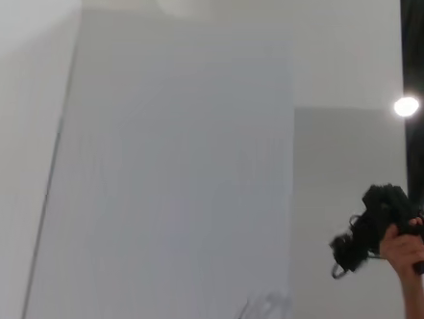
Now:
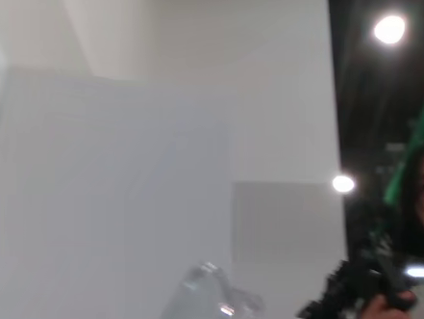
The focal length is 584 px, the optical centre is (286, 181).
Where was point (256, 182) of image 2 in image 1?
[318, 108]
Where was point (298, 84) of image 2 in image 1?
[362, 4]
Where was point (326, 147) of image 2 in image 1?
[389, 71]
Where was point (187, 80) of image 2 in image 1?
[249, 3]
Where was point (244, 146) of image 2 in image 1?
[306, 71]
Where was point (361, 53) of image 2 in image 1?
out of view
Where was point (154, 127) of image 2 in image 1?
[217, 63]
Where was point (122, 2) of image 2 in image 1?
out of view
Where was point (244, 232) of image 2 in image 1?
[306, 157]
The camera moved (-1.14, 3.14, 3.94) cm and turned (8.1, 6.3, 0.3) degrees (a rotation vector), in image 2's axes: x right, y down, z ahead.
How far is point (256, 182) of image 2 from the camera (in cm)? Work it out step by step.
Same point in image 1: (318, 108)
Lens distortion: small
With the camera's turn undone = (318, 108) rotated by (-8.1, -6.3, -0.3) degrees = (253, 191)
Disparity in y = 191 − 182 = 9 px, too small to triangulate
Depth by eye ≈ 220.3 cm
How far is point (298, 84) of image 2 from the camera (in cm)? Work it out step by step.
Same point in image 1: (362, 4)
Lens distortion: small
With the camera's turn undone = (362, 4) rotated by (-8.1, -6.3, -0.3) degrees = (295, 92)
Disparity in y = 92 − 84 = 8 px, too small to triangulate
Depth by eye ≈ 241.8 cm
